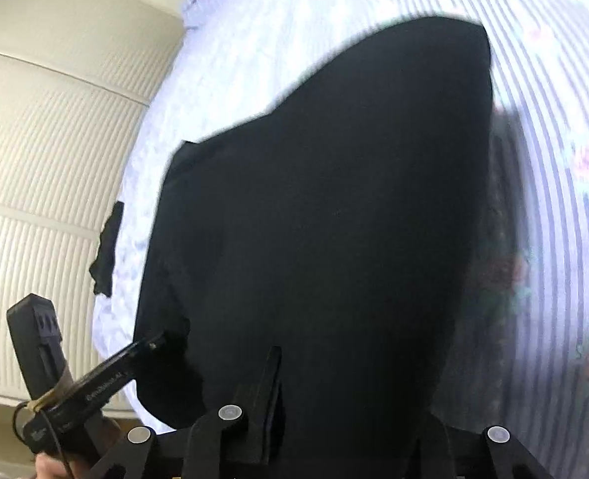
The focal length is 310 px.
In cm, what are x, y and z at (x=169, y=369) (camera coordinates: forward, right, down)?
(23.1, -10.9, 10.8)

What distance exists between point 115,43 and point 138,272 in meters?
1.986

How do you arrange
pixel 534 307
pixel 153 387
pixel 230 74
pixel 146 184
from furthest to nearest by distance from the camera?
pixel 146 184 > pixel 230 74 > pixel 153 387 > pixel 534 307

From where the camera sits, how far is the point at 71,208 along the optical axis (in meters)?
1.344

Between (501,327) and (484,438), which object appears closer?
(484,438)

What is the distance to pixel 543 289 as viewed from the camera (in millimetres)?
96

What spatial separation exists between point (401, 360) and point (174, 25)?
2661 millimetres

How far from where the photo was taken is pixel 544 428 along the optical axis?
0.248ft

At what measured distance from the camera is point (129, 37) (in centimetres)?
158.9

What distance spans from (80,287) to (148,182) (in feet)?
3.698

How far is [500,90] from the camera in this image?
5.00 inches

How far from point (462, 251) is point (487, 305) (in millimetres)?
51

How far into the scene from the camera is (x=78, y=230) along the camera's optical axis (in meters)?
1.359

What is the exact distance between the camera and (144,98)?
169.0 cm

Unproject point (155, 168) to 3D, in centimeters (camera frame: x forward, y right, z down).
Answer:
(61.9, -30.6, -16.1)

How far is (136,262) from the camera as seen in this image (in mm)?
544

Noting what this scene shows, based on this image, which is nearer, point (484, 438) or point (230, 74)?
point (484, 438)
